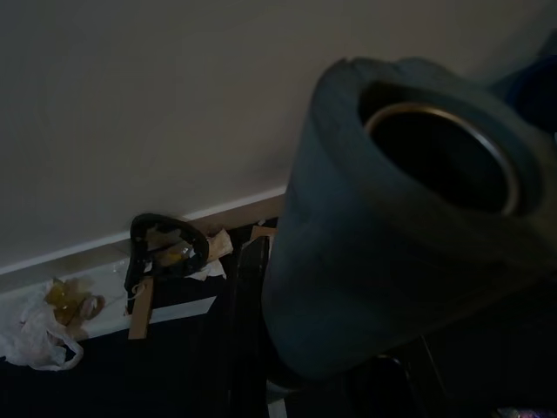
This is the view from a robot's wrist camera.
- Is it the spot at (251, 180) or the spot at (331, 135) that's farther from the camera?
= spot at (251, 180)
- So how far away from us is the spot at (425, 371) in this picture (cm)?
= 6.5
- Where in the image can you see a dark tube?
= (409, 219)
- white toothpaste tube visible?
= No.
